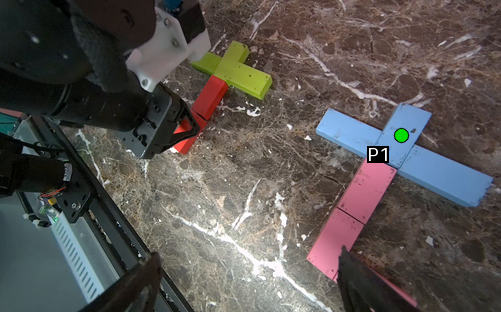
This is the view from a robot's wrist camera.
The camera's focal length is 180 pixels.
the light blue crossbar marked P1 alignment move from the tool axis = 15.5 cm right, 2.9 cm up
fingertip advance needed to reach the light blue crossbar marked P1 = 10.9 cm
